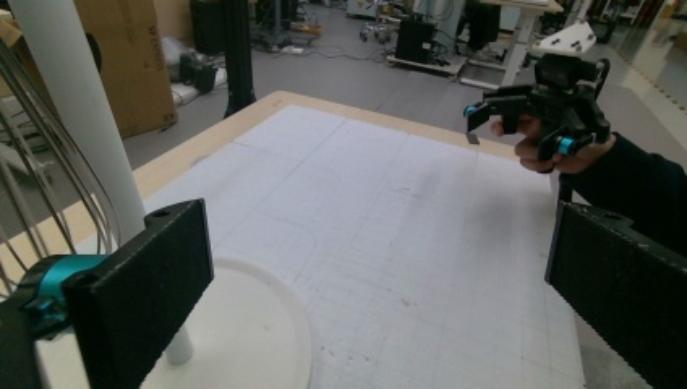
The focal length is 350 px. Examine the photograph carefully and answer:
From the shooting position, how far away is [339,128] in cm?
66.3

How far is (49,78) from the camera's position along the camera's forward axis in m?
0.144

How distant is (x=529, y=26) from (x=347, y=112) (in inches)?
107.46

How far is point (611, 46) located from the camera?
14.618 feet

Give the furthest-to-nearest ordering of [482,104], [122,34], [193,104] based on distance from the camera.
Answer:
[193,104] → [122,34] → [482,104]

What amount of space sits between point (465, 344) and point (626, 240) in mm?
287

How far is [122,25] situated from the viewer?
5.177 ft

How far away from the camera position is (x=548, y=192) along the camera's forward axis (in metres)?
0.552

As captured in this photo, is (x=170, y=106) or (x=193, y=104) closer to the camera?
(x=170, y=106)

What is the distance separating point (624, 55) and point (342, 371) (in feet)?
17.895

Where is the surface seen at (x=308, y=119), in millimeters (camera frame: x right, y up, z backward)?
(-68, 147, -685)

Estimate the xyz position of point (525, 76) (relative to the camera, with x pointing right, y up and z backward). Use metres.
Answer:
(1.763, 1.140, -3.387)

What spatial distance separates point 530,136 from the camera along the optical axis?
1.463 feet

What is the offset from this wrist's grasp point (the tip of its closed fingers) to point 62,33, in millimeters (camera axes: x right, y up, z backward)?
(-120, 71, -23)

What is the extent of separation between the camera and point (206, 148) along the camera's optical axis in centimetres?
57.9

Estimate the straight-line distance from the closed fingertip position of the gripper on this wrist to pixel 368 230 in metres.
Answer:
0.325

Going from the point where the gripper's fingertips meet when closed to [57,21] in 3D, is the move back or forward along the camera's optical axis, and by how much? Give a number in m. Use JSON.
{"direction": "forward", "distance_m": 0.021}

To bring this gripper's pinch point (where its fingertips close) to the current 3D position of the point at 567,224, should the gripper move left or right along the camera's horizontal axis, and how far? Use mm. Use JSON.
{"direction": "right", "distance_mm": 46}

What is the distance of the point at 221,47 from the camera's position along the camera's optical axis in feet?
10.193

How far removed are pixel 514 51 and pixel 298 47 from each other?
196.4 cm

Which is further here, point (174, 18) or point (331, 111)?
point (174, 18)

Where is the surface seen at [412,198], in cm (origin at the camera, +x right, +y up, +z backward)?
(9.7, -0.6, -50.1)

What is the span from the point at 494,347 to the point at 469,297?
0.186ft

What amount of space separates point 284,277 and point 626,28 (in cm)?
610.9

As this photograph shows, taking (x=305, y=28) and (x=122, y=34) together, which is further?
(x=305, y=28)

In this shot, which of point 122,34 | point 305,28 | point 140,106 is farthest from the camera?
point 305,28

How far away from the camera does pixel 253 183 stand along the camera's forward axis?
49.1 centimetres
